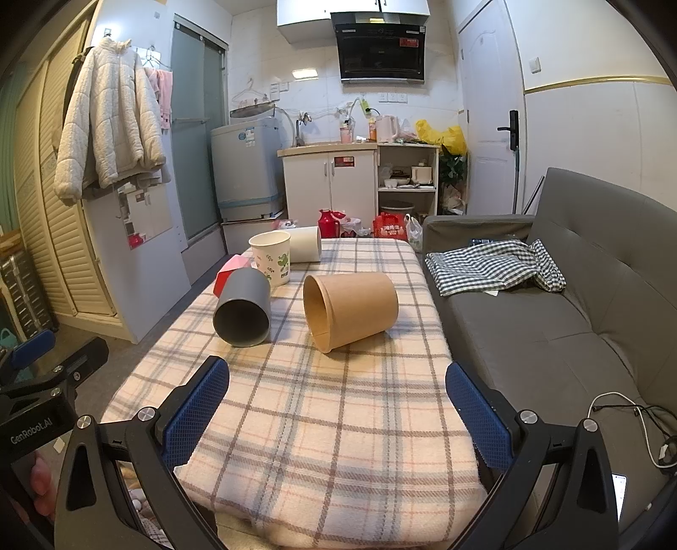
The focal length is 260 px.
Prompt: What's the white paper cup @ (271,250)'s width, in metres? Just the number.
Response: 0.059

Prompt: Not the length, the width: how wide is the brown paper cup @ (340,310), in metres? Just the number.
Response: 0.073

